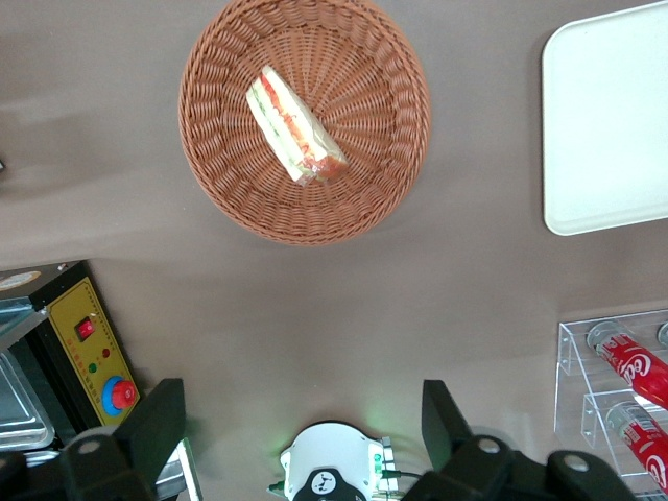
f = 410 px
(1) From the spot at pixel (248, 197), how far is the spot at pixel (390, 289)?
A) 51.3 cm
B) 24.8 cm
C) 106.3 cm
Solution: B)
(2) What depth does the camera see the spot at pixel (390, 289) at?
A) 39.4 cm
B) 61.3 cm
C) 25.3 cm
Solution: B)
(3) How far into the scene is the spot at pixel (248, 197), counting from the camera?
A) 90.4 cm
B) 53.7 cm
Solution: B)
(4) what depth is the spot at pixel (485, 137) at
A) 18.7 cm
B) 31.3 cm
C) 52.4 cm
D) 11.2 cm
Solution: C)
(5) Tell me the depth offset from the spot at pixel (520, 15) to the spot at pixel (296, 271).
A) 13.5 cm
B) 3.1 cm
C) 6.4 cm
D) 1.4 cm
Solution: A)
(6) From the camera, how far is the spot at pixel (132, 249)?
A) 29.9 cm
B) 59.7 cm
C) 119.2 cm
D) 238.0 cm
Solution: B)
